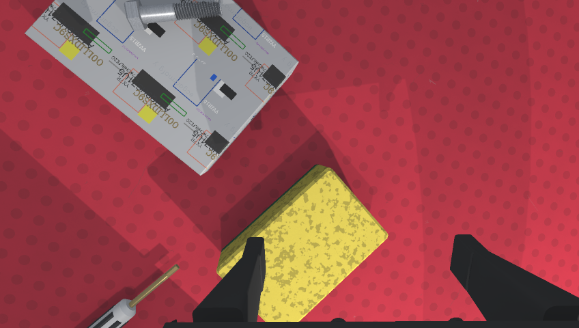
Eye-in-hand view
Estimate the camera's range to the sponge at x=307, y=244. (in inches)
Depth: 8.5 in.
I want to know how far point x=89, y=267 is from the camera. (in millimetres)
The depth is 236 mm.
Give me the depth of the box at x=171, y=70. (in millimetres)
The box at x=171, y=70 sits about 195 mm away.
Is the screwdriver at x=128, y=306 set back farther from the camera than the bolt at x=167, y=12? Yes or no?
yes
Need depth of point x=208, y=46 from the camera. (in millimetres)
About 198 mm from the camera.
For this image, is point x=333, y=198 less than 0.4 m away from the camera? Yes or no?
yes
